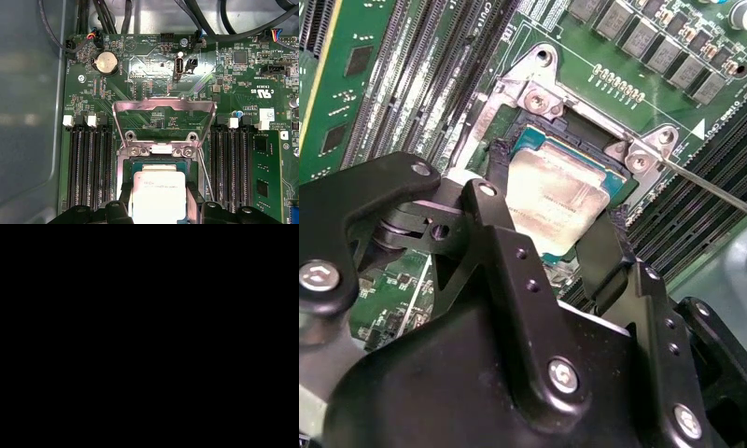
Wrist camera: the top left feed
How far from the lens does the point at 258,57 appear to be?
17.0cm

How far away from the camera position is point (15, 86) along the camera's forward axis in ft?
0.378

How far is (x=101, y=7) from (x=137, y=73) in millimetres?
82

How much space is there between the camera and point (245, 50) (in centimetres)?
17.1

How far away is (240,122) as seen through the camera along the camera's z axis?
0.492ft

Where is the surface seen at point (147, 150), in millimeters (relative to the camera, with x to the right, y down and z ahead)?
(-1, 32, 160)

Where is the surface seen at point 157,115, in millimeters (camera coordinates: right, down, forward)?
(8, 1, 168)

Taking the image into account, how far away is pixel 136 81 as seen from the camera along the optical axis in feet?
0.561

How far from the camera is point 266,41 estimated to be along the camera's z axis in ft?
0.551

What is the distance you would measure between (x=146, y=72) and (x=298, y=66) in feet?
0.455

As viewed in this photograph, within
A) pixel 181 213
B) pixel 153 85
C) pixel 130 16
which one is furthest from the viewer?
pixel 130 16

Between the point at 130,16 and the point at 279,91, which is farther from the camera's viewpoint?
the point at 130,16

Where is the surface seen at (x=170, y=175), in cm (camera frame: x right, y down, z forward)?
(1.8, 5.0, 15.1)

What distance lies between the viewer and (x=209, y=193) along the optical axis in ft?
0.520

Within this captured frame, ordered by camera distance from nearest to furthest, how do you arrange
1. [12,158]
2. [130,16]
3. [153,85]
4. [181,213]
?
[12,158] < [181,213] < [153,85] < [130,16]

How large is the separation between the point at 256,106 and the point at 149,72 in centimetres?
10.1

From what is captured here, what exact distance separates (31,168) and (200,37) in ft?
0.545

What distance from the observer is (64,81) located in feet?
0.568

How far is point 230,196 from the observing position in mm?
156

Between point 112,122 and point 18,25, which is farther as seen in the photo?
point 112,122

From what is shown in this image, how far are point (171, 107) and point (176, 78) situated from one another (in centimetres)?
2.7

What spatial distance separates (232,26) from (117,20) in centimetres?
11.8

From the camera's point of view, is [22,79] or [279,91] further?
[279,91]
